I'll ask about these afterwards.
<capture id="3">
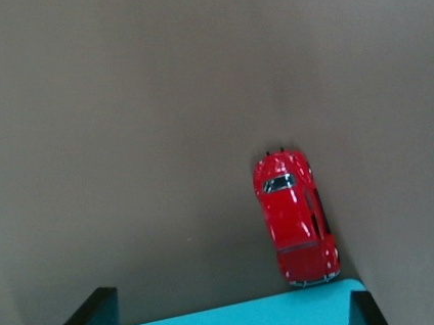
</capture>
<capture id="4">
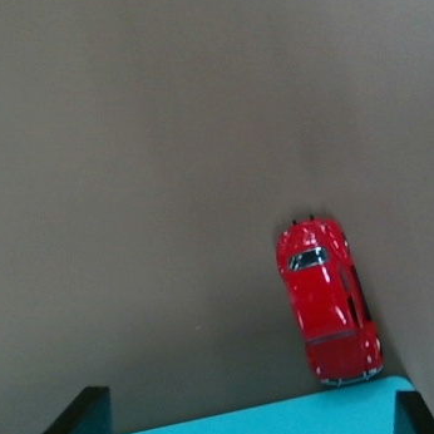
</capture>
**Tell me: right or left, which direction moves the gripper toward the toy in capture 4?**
right

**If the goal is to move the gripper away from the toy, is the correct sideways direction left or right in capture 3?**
left

